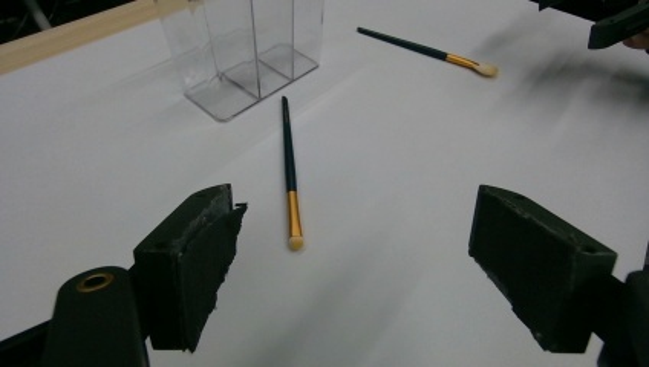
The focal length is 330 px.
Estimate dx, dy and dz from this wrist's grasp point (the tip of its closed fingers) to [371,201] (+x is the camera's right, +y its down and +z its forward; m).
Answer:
(0.025, 0.005, 0.133)

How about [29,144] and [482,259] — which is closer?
[482,259]

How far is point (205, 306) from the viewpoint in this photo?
0.250 feet

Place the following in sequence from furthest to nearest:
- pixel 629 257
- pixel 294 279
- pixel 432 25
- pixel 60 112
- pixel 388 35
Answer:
pixel 432 25 > pixel 388 35 > pixel 60 112 > pixel 629 257 > pixel 294 279

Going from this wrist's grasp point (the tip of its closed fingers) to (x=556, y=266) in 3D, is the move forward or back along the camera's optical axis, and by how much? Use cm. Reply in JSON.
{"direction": "back", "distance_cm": 4.4}

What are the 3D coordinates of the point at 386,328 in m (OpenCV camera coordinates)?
(0.036, 0.084, 0.193)

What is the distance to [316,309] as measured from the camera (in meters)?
0.196

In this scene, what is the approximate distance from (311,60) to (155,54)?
160mm

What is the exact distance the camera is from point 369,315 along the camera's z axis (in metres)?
0.197

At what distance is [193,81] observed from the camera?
273 millimetres

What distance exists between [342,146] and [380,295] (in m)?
0.126

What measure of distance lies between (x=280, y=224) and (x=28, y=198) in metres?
0.173

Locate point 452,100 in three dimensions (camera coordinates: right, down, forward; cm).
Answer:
(12.6, -8.3, 32.7)

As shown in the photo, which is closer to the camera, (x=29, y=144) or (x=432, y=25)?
(x=29, y=144)

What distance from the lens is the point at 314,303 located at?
0.649 feet

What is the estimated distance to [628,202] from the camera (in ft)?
0.876

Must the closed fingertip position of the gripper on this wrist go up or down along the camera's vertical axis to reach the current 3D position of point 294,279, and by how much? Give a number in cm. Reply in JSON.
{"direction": "down", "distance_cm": 5.2}

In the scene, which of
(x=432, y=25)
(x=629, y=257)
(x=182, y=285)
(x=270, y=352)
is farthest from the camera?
(x=432, y=25)

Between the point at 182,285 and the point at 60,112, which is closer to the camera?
the point at 182,285

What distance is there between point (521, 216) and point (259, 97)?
25.6cm

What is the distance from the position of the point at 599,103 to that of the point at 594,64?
79 millimetres

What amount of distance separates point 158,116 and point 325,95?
14.8cm

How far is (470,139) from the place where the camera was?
0.966 ft

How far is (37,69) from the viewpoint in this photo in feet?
1.012

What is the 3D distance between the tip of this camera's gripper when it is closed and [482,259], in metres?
0.043

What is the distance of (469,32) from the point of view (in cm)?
40.8

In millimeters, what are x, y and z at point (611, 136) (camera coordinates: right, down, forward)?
(273, -45, 314)
